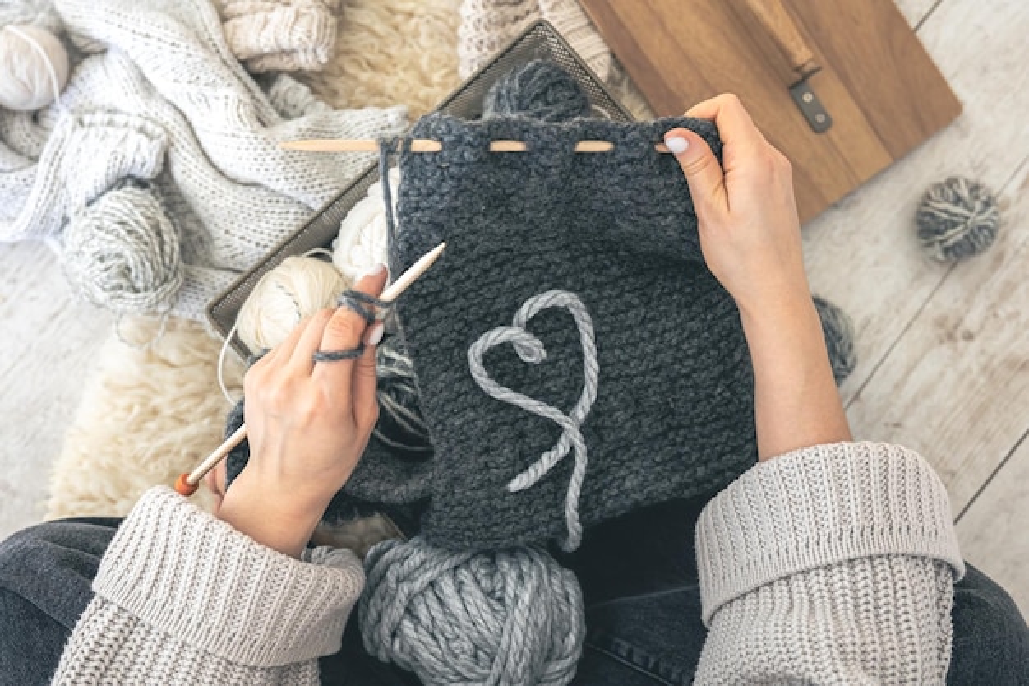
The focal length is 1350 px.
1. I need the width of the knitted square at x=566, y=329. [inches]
Width-wise, the knitted square at x=566, y=329 comes in at 9.8 inches.
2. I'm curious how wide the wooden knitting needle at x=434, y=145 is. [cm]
The wooden knitting needle at x=434, y=145 has a width of 0.7 centimetres.
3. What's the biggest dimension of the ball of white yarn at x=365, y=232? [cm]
Along its longest axis, the ball of white yarn at x=365, y=232 measures 9.7 centimetres.
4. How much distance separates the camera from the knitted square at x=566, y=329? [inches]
The knitted square at x=566, y=329 appears at a camera distance of 41.4 inches.
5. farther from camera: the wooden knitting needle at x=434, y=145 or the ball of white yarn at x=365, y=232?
Checking the wooden knitting needle at x=434, y=145 against the ball of white yarn at x=365, y=232, the farther from the camera turns out to be the ball of white yarn.
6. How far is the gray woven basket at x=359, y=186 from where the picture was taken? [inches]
The distance between the lens and the gray woven basket at x=359, y=186 is 45.1 inches.
